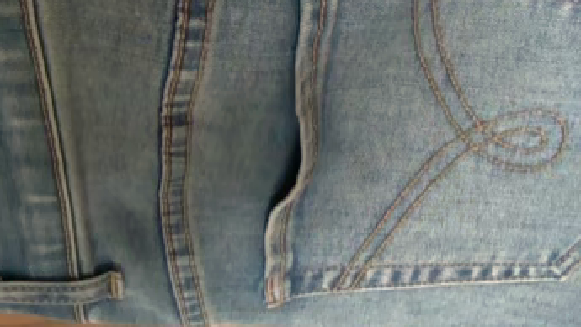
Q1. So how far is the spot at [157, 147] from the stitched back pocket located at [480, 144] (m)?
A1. about 0.122 m

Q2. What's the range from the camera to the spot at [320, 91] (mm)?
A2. about 199 mm

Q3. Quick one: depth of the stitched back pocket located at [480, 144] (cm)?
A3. about 21.1 cm

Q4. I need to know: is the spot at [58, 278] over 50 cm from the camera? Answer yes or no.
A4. no

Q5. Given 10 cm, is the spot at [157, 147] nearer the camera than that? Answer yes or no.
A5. no

